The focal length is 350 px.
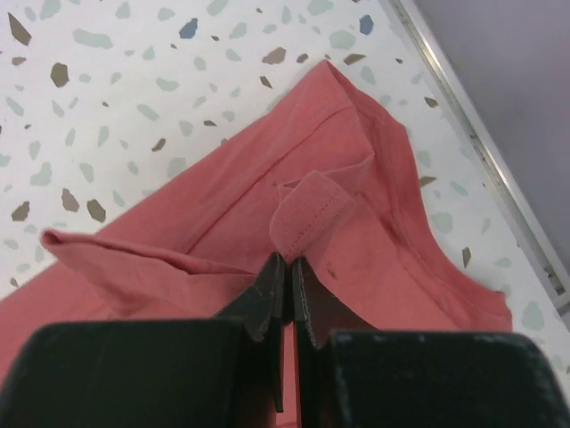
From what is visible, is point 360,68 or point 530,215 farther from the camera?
point 530,215

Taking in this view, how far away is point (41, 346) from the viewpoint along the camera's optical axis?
1.28 inches

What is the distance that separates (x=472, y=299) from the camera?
293mm

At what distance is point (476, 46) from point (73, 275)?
1.231ft

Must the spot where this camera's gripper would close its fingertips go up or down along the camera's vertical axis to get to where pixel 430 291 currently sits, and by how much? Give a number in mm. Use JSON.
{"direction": "down", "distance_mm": 43}

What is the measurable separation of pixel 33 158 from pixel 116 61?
0.104 m

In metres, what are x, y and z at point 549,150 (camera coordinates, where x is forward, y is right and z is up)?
(0.280, 0.208, 0.056)

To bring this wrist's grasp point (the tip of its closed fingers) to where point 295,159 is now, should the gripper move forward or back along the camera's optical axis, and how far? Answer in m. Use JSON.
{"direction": "forward", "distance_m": 0.128}

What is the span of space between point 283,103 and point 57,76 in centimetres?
18.4

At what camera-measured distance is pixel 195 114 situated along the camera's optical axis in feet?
0.942

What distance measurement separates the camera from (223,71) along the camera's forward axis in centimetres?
28.6

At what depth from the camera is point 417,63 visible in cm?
29.8

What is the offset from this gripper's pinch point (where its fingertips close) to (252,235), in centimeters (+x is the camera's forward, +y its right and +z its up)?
(12.8, -3.0, 0.5)

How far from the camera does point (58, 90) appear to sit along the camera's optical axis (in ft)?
0.918

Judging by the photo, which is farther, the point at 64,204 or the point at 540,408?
the point at 64,204

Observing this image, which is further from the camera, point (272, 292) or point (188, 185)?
point (188, 185)

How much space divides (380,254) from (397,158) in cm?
8.1

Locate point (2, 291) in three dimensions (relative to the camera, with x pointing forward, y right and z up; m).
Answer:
(0.288, -0.241, -0.059)

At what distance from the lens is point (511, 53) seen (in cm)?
25.8

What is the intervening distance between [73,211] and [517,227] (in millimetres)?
386

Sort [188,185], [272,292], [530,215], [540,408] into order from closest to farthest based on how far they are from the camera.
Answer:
[540,408]
[272,292]
[188,185]
[530,215]

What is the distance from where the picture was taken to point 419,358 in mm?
32

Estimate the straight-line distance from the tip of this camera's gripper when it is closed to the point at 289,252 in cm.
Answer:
1.5

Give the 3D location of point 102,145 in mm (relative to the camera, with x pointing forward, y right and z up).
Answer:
(285, -155, 60)

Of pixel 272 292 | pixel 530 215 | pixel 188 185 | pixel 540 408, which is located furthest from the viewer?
pixel 530 215

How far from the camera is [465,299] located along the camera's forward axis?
29.4 cm

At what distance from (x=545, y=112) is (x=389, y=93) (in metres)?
0.117
